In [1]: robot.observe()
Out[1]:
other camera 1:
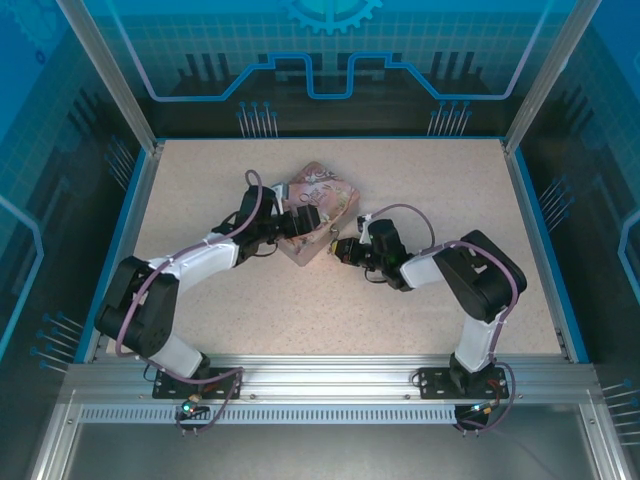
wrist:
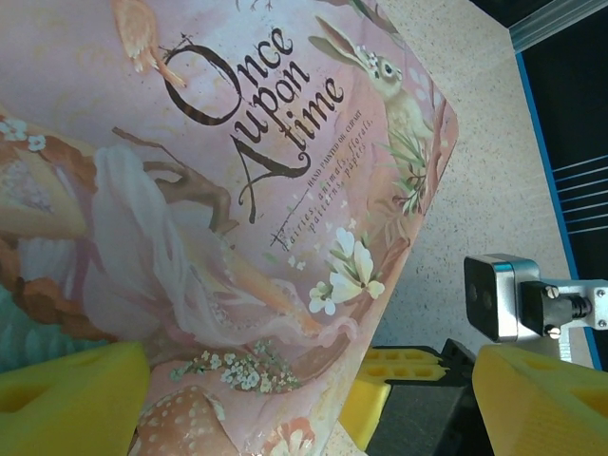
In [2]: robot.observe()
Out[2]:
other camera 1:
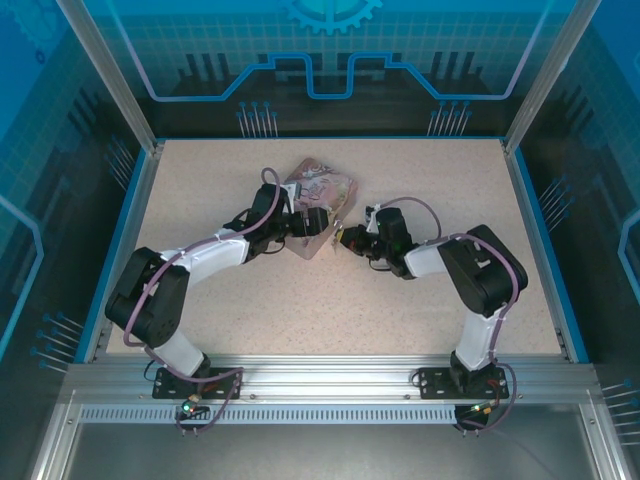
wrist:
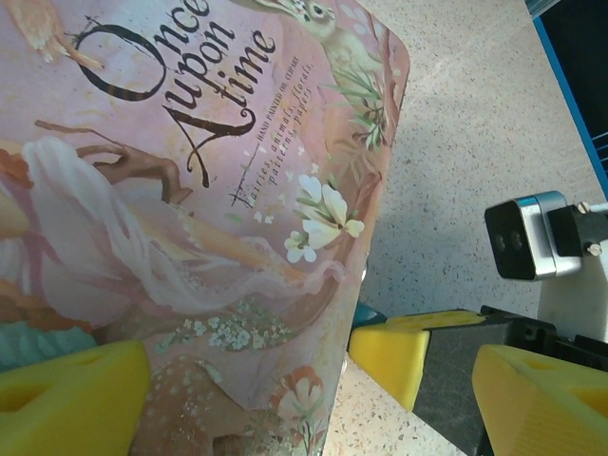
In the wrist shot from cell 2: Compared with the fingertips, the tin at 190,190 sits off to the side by 0.038 m left.
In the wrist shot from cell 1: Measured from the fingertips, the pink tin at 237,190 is 0.060 m away.
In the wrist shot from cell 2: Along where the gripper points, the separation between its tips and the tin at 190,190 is 0.041 m.
